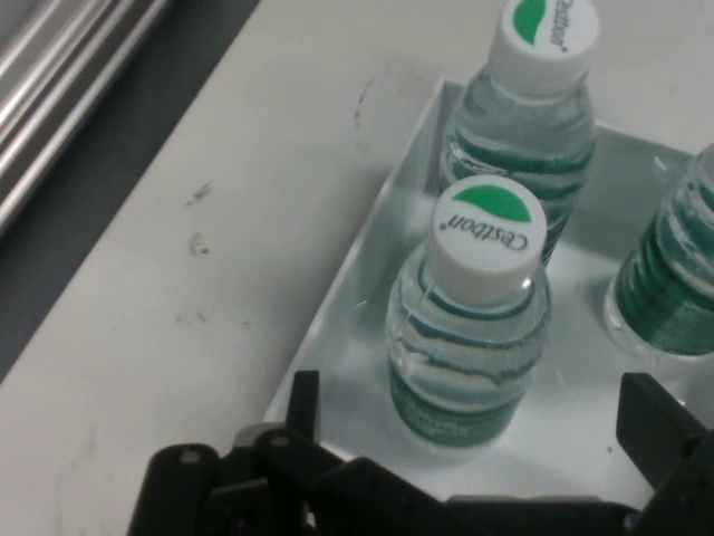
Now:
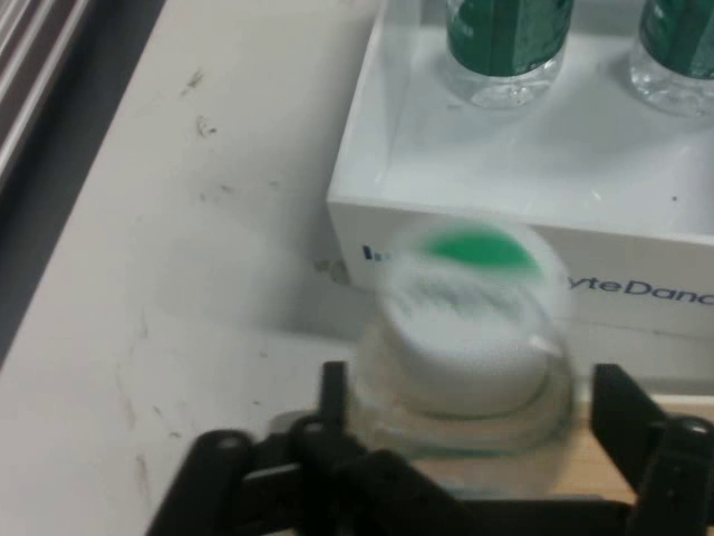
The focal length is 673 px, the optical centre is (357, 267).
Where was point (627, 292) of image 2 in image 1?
out of view
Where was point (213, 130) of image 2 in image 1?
[206, 250]
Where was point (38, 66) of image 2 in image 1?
[72, 104]
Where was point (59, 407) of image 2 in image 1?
[1, 501]
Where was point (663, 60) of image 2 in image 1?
[629, 320]
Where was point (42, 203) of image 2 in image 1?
[49, 237]
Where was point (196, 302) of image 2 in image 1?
[146, 429]
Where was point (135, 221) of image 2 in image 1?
[111, 328]
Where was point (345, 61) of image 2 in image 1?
[345, 211]
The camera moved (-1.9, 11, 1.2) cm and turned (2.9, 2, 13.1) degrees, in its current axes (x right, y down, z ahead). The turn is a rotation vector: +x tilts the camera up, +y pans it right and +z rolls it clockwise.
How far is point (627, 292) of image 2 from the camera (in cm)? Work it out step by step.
In image 1: out of view, so can't triangulate
Estimated depth ≈ 27.3 cm
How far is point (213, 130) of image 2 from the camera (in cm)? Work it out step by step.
In image 1: (206, 250)
Lens distortion: small
With the camera's turn undone = (206, 250) rotated by (-2.9, -2, -13.1) degrees = (185, 321)
Disparity in y = 321 − 130 = 191 px
Pixels from centre = 321 − 267 = 54 px
Depth = (focal length × move down − pixels from centre × move ahead) ÷ disparity = (673 × 11 − 54 × 1.2) ÷ 191 = (7403 − 64.8) ÷ 191 = 7338.2 ÷ 191 = 38.4 cm
